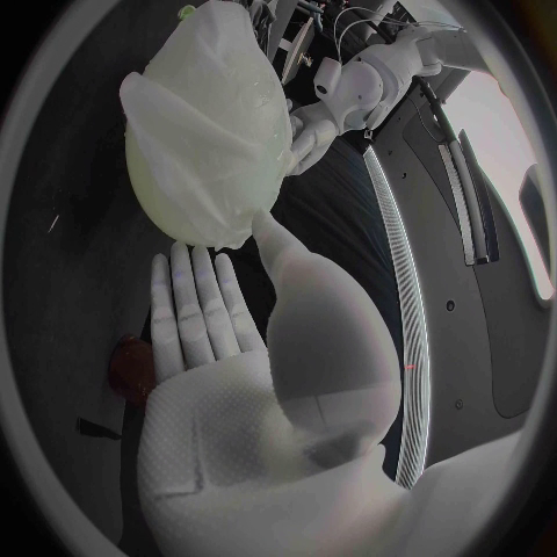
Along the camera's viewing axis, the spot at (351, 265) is one hundred two centimetres out.
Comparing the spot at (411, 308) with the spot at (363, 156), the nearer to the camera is the spot at (411, 308).
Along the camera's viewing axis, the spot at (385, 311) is one hundred seven centimetres out.
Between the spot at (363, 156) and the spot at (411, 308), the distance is two hundred ten centimetres.
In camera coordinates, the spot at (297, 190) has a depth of ninety-nine centimetres.
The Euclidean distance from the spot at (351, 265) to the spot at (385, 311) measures forty-seven centimetres.
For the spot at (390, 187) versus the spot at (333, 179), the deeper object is the spot at (390, 187).
